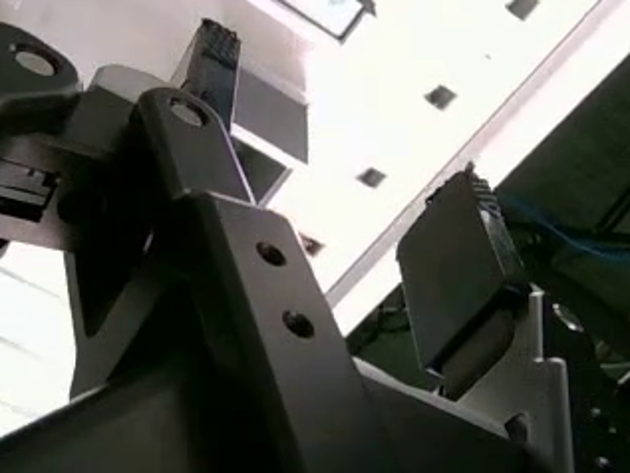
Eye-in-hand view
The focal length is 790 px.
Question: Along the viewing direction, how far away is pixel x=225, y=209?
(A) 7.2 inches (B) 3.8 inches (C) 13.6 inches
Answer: B

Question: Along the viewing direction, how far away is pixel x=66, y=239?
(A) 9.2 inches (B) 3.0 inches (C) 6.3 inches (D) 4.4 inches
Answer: D

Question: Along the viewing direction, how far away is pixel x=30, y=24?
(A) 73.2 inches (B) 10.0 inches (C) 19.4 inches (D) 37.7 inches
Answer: B

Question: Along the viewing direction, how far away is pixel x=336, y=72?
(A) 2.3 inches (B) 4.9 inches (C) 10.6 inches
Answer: C

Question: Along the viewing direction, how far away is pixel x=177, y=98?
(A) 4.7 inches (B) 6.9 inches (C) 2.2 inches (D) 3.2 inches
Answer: A

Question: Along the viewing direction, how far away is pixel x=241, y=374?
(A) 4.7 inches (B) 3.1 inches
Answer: B

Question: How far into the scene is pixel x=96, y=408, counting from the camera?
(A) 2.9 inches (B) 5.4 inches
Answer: A

